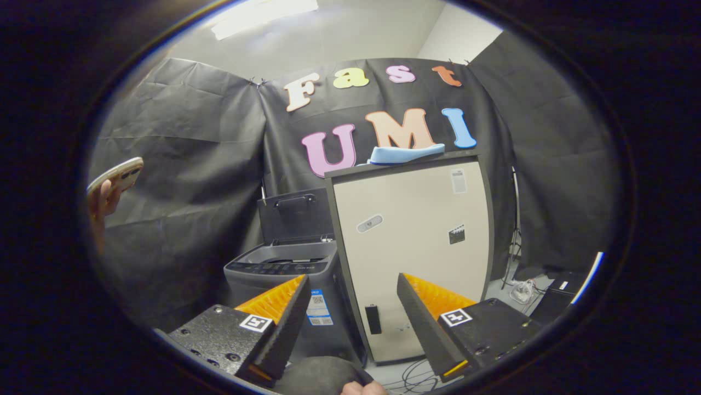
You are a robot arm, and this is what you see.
**Question:** Which has the lower depth value, point column 475, row 291 or point column 299, row 104?
**Answer:** point column 475, row 291

**Question:** So how far away from us is the boxy grey washing machine at column 285, row 275 in this picture? In centimetres, please.
**Answer:** approx. 38 centimetres

**Question:** Compare point column 398, row 236 with point column 423, row 102: which one is closer to the camera?
**Answer:** point column 398, row 236

**Question:** How far away from the viewer does point column 449, row 213 sit? In centimetres, please.
**Answer:** approx. 34 centimetres

**Question:** Of the two, point column 287, row 158 and point column 367, row 233, which is closest to the camera?
**Answer:** point column 367, row 233

**Question:** How far is it from the boxy grey washing machine at column 285, row 275 over to point column 449, row 213? In centimetres, please.
**Answer:** approx. 41 centimetres

